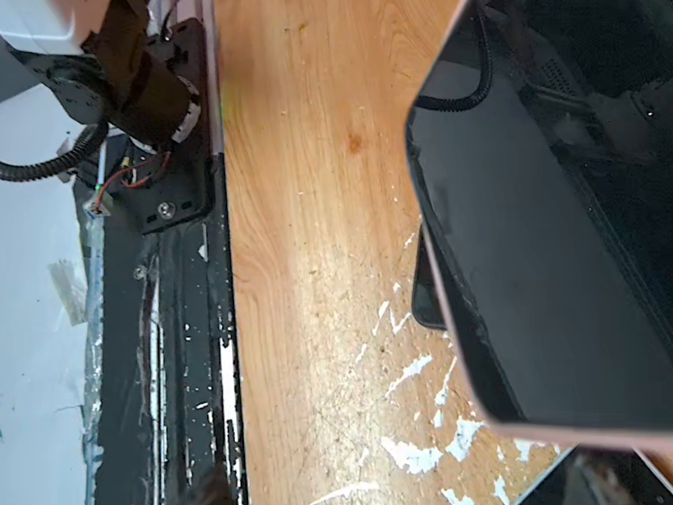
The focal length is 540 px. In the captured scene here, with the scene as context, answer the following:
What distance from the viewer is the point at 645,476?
0.928 feet

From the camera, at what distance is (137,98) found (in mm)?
437

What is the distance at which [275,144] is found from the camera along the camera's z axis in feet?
1.487

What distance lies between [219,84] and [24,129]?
9.16 inches

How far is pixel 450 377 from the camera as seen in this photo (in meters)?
0.348

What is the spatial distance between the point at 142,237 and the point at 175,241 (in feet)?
0.104

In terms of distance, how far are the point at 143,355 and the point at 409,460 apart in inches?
8.73

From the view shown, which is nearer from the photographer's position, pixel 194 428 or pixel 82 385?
pixel 194 428

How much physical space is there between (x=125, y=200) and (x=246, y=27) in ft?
0.597

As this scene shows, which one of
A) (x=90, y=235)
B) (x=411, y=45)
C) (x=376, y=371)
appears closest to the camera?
(x=376, y=371)

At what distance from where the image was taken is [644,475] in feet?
0.929

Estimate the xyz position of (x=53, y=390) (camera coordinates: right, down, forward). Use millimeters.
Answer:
(-219, 98, 477)

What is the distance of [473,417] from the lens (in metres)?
0.336

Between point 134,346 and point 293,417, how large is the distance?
149 mm

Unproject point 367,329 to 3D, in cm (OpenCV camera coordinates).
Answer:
(2.3, 4.7, 37.9)

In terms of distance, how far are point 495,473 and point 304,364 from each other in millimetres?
141

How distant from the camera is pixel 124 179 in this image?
1.628 ft

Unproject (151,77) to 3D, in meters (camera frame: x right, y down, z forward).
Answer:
(-0.145, -0.133, 0.441)

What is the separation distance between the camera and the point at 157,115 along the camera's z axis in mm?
453

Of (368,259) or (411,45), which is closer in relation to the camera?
(368,259)

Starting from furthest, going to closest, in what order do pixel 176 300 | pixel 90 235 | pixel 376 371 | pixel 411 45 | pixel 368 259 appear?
pixel 90 235, pixel 176 300, pixel 411 45, pixel 368 259, pixel 376 371

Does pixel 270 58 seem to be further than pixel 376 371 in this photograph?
Yes

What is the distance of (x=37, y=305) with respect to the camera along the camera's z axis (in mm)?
510
